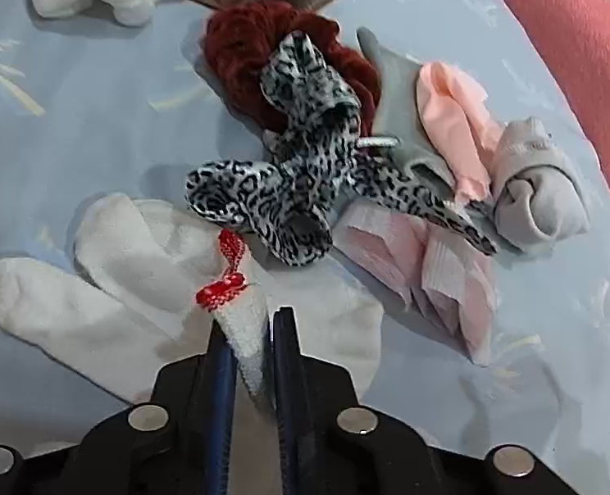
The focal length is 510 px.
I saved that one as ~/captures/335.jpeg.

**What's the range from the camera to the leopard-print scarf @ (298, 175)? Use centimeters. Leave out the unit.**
17.3

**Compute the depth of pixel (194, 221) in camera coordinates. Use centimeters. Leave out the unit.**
16.3

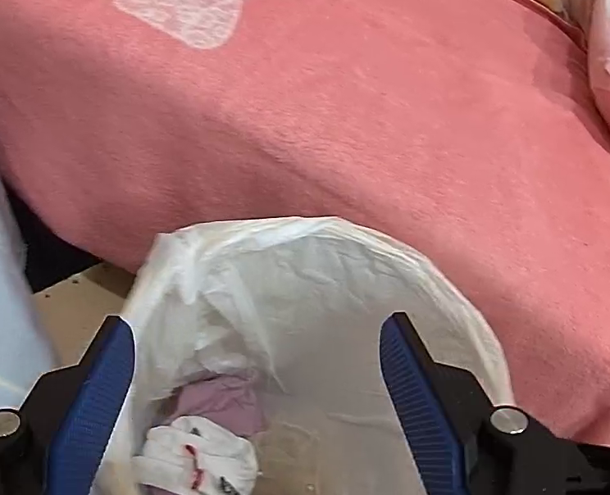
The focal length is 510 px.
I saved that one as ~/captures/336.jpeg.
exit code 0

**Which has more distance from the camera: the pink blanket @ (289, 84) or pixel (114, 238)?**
pixel (114, 238)

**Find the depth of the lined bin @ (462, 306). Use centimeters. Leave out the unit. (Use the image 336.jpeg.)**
32.7

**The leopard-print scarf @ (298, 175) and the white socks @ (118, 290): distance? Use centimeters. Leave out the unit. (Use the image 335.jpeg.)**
7.1

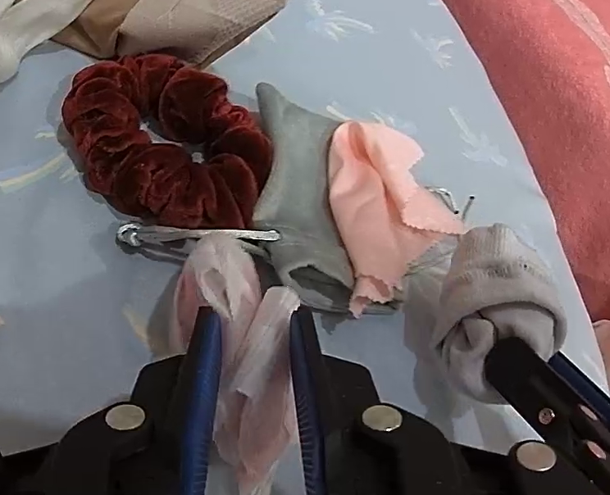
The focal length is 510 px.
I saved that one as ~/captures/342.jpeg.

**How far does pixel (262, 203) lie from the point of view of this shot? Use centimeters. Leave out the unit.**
18.2

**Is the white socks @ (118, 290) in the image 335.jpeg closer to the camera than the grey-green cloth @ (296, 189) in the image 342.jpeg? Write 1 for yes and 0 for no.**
1

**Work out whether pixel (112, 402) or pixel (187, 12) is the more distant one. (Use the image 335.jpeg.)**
pixel (187, 12)

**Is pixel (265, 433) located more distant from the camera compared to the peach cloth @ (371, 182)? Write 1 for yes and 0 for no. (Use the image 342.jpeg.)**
0

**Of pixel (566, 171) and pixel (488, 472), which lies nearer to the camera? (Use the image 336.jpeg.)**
pixel (488, 472)

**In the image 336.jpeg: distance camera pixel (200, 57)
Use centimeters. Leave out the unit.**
34.8

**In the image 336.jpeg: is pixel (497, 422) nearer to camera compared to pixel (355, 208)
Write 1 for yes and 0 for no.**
1

